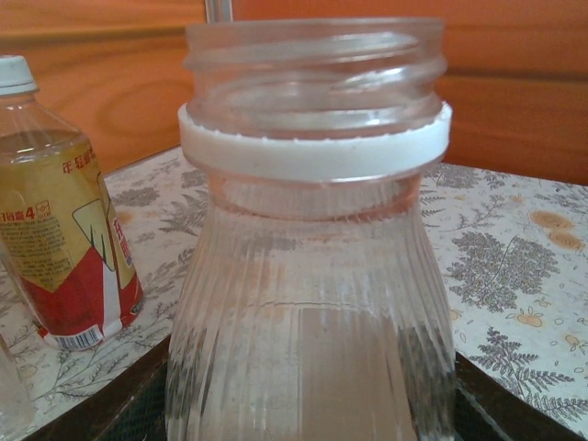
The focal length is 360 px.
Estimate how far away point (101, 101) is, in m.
0.537
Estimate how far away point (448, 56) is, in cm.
50.9
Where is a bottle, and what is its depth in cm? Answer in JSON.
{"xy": [68, 259], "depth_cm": 21.3}
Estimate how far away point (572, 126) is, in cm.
47.7
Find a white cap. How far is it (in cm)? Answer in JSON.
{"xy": [16, 80], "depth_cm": 18.3}
